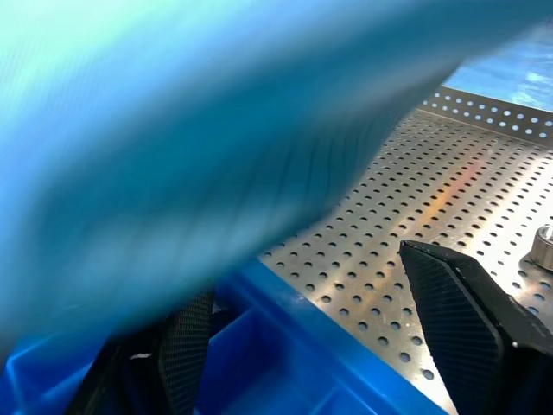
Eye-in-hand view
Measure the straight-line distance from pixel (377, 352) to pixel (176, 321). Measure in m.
0.168 meters
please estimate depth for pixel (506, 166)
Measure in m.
0.391 meters
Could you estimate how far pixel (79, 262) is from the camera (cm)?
6.2 centimeters
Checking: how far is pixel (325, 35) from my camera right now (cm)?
6.1 centimeters
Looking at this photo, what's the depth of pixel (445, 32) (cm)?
7.0 centimeters
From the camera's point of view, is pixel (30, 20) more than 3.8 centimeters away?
Yes
